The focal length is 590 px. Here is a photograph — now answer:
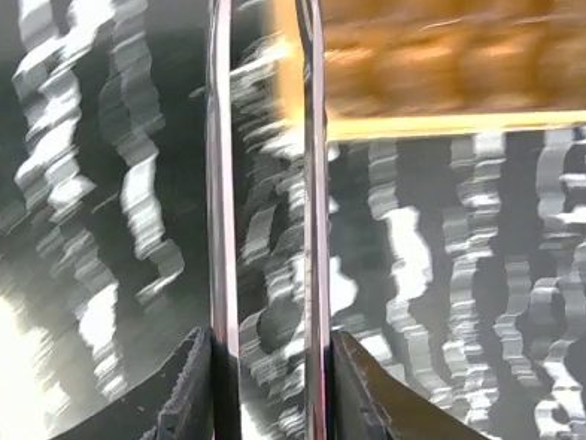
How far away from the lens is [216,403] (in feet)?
0.418

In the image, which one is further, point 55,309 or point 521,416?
point 521,416

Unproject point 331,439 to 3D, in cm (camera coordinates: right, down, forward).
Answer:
(0.8, 4.8, 12.4)

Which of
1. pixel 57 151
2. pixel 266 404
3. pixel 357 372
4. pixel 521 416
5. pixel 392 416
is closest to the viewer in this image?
pixel 392 416

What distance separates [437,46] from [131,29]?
16.3 centimetres

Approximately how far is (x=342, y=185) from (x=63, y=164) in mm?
151

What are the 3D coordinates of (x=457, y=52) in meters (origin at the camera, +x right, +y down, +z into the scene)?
(0.088, -0.090, 0.325)

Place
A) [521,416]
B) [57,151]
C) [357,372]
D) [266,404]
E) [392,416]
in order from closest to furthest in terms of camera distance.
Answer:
[392,416] < [357,372] < [57,151] < [266,404] < [521,416]

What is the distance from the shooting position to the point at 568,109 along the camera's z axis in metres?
0.300

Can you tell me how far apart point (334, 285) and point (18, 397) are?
186 mm

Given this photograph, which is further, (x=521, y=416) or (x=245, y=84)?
(x=521, y=416)

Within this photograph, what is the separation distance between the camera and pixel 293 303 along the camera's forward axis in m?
0.330

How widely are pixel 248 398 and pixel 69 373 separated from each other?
101mm

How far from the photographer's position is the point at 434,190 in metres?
0.339

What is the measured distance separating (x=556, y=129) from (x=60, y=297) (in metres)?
0.298

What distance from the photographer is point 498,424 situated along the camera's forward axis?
351 millimetres

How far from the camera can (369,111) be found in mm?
315

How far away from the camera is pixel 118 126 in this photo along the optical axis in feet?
1.025

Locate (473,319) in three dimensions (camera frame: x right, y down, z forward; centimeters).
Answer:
(10.7, 6.0, 34.5)

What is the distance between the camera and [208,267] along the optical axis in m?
0.322

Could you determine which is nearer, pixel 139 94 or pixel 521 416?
pixel 139 94

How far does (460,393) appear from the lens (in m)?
0.346

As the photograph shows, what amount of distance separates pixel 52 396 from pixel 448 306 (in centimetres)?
23.1
